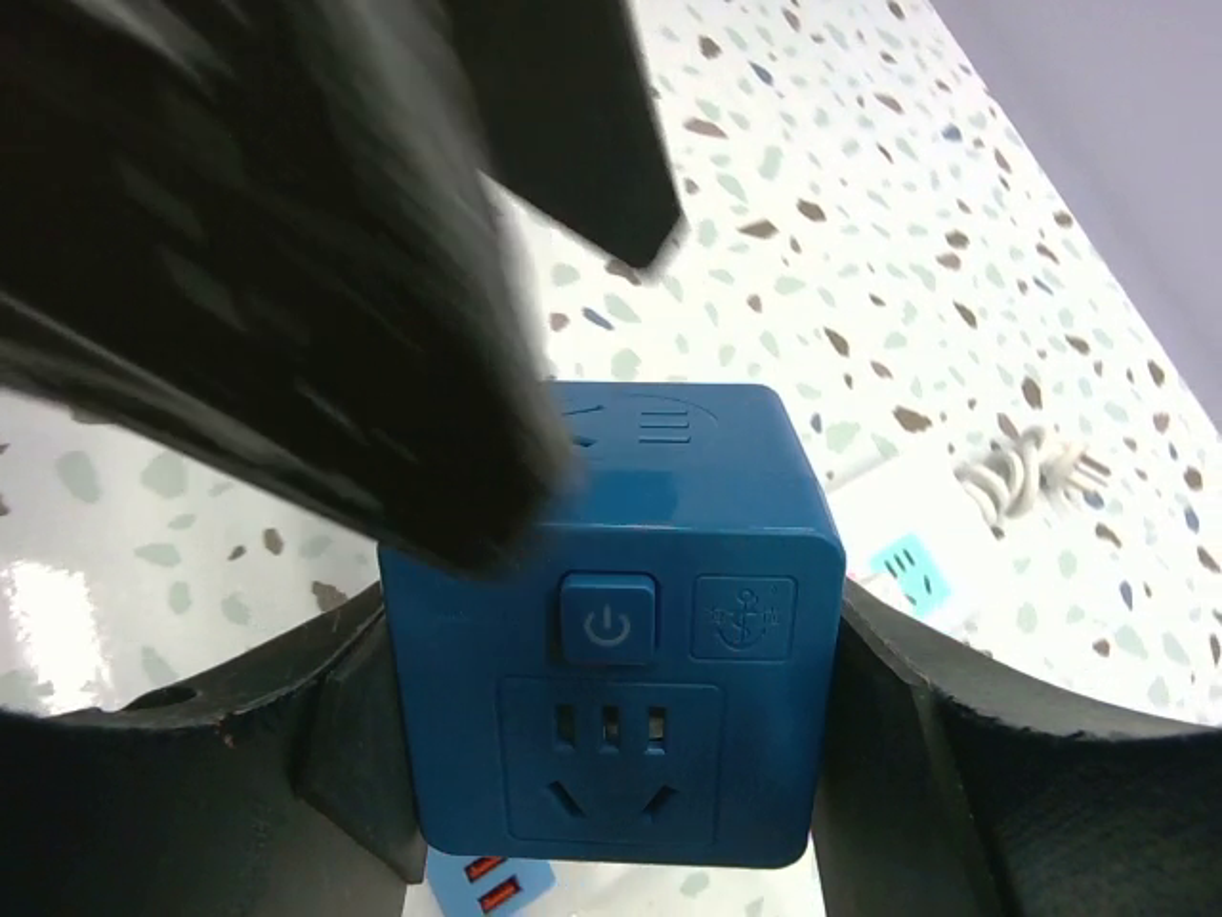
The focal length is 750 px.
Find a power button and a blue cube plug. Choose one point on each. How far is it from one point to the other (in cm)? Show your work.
Power button: at (608, 610), depth ≈ 9.3 cm
Blue cube plug: at (613, 702), depth ≈ 9.9 cm
Offset across the image ≈ 1.3 cm
Depth offset = 9.9 − 9.3 = 0.6 cm
Distance = √(offset across the image² + depth offset²) = √(1.3² + 0.6²) = 1.4 cm
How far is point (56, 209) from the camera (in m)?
0.044
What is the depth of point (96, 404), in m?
0.048
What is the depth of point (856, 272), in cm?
43.9
